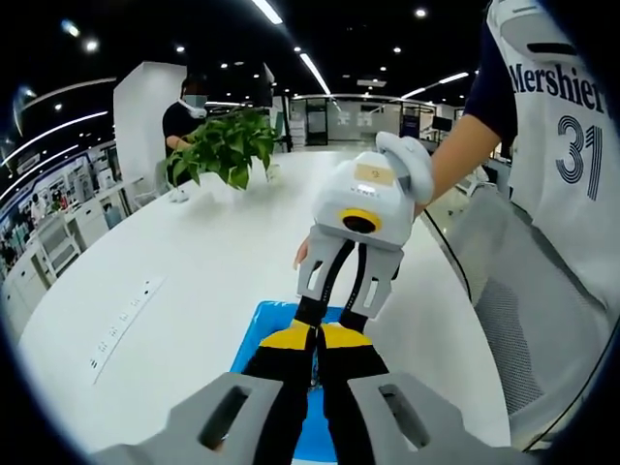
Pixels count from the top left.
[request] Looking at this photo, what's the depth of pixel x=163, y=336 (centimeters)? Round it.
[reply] 22 centimeters
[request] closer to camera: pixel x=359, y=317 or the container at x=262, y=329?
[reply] Pixel x=359, y=317
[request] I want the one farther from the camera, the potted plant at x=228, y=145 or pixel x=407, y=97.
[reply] Pixel x=407, y=97
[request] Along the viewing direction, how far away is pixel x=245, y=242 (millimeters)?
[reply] 448 millimeters
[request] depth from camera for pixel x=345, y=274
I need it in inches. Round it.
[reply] 14 inches
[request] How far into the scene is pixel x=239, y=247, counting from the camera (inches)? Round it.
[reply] 17 inches
